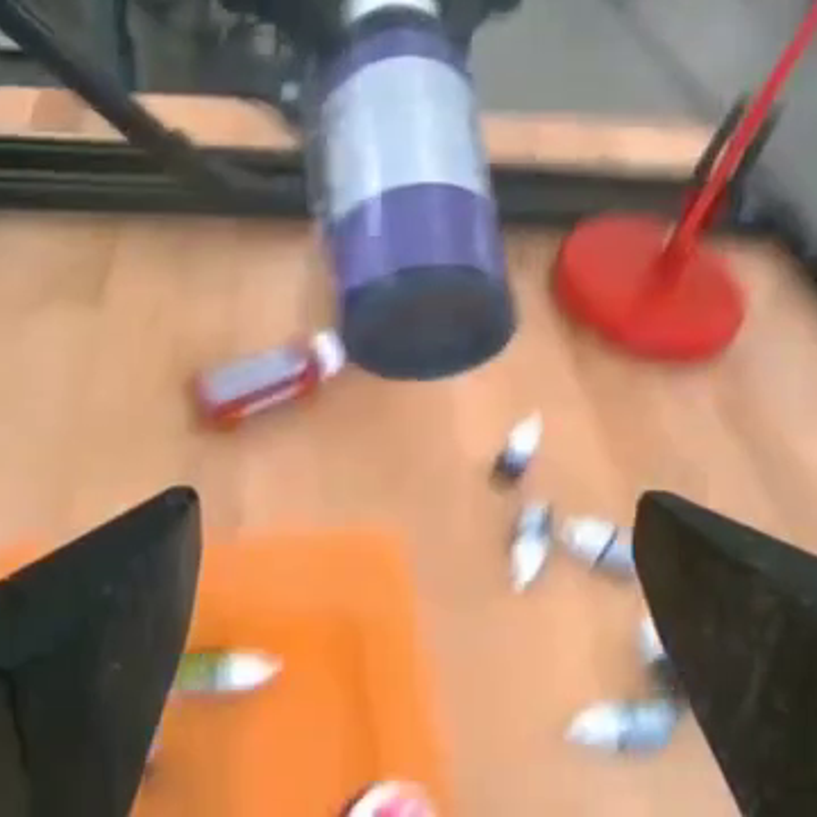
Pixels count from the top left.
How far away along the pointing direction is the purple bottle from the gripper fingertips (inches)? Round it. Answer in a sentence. To be level with the purple bottle, the gripper must still advance 2 in.
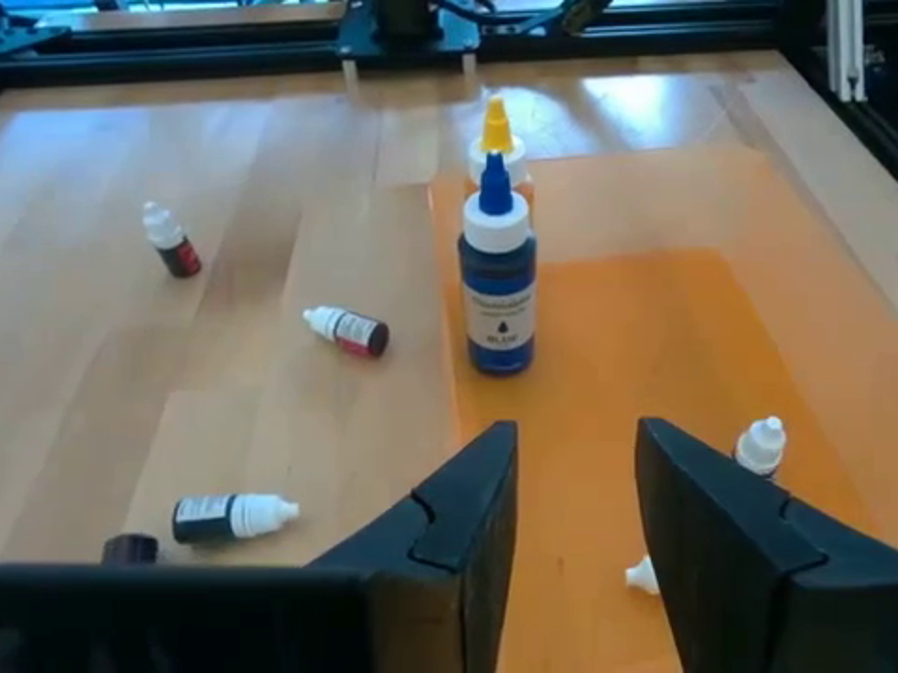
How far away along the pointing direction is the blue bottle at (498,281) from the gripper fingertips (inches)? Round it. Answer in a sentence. To be level with the blue bottle at (498,281), the gripper must still advance 6 in.
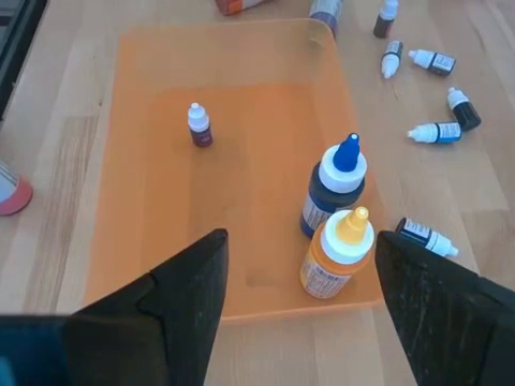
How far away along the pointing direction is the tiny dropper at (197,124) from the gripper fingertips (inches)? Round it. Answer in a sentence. To be level with the tiny dropper at (197,124), the gripper must still advance 8 in.
